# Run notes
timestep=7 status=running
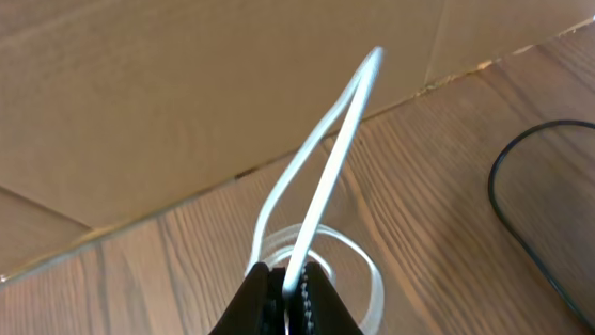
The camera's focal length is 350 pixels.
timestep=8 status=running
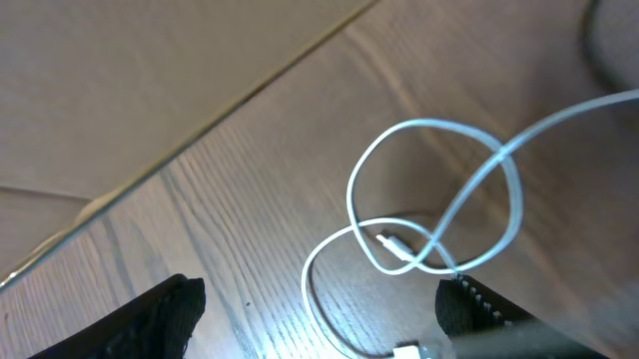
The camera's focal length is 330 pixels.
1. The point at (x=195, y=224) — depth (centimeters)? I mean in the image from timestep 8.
I'd estimate 26.3 centimetres.
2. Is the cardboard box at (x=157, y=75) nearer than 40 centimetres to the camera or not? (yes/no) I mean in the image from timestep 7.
yes
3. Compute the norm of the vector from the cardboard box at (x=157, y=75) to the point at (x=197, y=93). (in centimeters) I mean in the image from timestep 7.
Around 3.5 centimetres, point to point.
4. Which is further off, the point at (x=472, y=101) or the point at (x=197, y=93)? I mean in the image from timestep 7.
The point at (x=472, y=101), I'd say.
